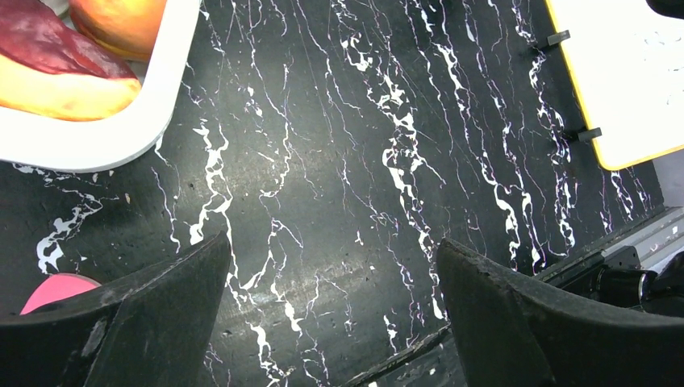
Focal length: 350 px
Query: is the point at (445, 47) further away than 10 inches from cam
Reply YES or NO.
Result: YES
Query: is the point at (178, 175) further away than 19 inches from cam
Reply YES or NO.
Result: NO
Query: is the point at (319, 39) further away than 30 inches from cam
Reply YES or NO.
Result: NO
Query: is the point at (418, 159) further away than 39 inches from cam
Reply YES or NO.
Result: NO
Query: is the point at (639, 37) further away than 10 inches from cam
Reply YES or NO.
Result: YES
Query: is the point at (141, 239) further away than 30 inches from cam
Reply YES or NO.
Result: NO
